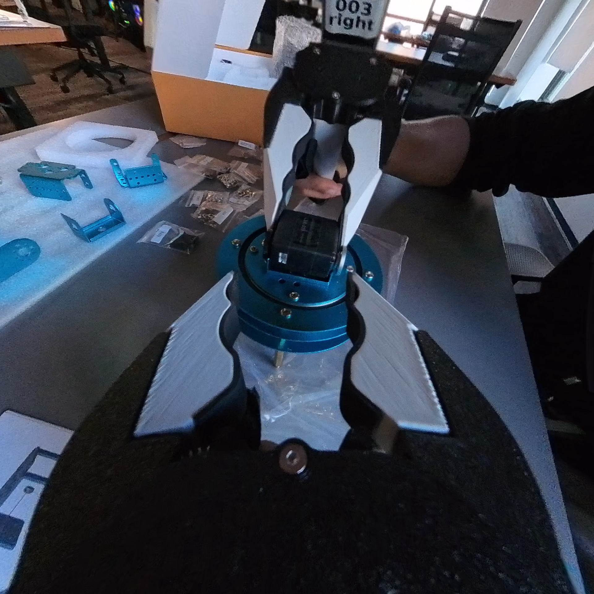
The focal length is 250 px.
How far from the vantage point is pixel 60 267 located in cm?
23.6

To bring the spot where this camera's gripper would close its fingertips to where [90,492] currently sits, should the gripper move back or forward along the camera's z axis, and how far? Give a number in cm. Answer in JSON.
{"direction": "back", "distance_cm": 10.3}

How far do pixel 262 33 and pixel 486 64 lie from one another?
149.1 centimetres

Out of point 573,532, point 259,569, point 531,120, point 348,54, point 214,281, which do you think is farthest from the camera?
point 531,120

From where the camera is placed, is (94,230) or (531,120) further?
(531,120)

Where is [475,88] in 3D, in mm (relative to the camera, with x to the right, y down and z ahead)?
(1235, -1443, 1726)

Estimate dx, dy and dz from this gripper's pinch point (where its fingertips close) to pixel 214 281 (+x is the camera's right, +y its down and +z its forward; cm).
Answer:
(-8.4, -0.2, 10.2)

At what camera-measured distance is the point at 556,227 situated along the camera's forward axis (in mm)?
2031

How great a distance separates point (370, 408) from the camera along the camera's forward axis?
2.63 inches

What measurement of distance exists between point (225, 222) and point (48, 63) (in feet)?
14.829

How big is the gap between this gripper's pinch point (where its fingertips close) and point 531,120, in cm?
43.5

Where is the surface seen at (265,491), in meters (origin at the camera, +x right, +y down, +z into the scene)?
(-0.006, 0.036, 0.047)

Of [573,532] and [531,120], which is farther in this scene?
[531,120]

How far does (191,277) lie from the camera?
0.831 ft

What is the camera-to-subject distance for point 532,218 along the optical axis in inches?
81.51

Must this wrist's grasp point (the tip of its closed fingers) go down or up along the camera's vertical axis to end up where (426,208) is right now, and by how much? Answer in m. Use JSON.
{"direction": "up", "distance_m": 0.129}

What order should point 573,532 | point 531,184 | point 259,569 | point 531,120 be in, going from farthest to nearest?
point 531,184
point 531,120
point 573,532
point 259,569

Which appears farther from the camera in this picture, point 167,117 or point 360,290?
point 167,117

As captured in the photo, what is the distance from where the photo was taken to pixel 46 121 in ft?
6.652

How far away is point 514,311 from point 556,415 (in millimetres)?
184

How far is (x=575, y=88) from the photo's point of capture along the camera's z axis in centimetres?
280.4

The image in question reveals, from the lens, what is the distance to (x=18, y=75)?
803mm

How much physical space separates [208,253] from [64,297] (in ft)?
0.427

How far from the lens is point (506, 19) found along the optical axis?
3.781 m

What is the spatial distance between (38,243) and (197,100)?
0.335m

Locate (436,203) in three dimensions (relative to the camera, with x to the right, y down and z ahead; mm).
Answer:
(237, -160, 424)

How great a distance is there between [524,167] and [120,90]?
12.495 ft
